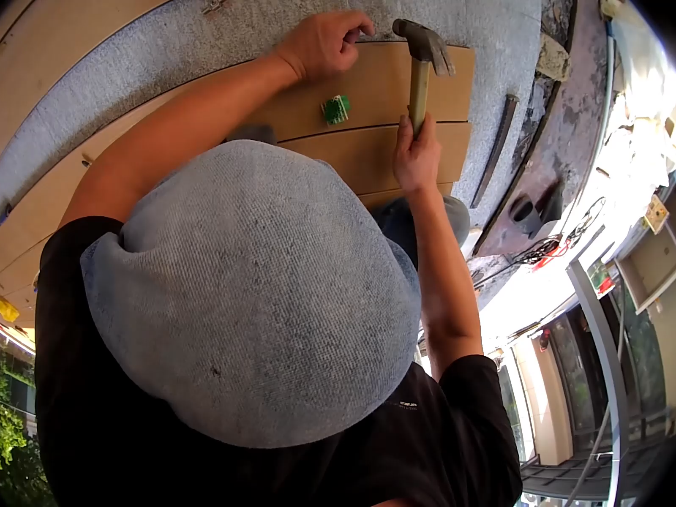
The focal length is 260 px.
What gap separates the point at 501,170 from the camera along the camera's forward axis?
0.556 meters

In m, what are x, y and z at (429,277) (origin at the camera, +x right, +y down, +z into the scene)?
(0.142, 0.037, 0.386)

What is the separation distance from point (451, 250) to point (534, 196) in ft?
2.318

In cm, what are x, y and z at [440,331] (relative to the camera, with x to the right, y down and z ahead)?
(16.0, 12.0, 37.1)

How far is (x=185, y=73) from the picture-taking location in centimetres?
27.7

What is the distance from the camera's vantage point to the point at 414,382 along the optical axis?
23.6 centimetres

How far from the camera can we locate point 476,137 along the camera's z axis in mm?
472

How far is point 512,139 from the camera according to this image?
1.571 ft

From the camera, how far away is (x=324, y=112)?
1.183 ft

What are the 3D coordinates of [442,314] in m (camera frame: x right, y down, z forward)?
(0.160, 0.091, 0.370)

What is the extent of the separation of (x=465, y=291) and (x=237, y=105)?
1.244 feet

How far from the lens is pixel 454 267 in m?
0.366

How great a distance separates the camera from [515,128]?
455mm

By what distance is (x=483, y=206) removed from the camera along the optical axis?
664mm
